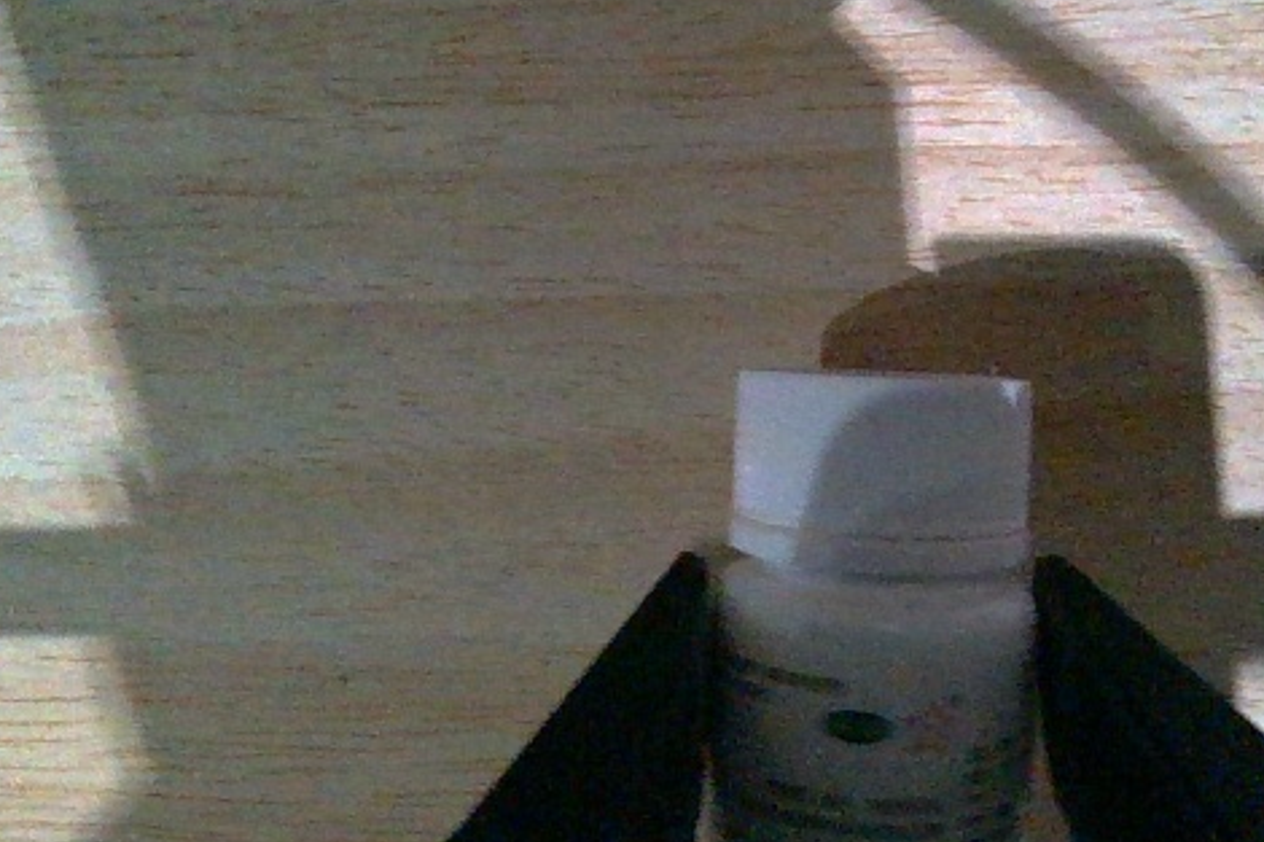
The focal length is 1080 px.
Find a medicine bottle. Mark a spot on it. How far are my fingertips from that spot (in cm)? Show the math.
Where the fingertips would meet: pixel (862, 597), depth ~ 10.0 cm
Medicine bottle: pixel (875, 606), depth ~ 8.6 cm
Forward = object depth - fingertip depth = 8.6 - 10.0 = -1.4 cm
Right of the fingertips ~ 0.0 cm
Down from the fingertips ~ -0.3 cm
Straight-line distance = sqrt(forward**2 + right**2 + down**2) = sqrt((-1.4)**2 + 0.0**2 + (-0.3)**2) = 1.4 cm
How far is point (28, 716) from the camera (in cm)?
11.7
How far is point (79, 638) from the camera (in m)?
0.117
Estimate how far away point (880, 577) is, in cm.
8.7
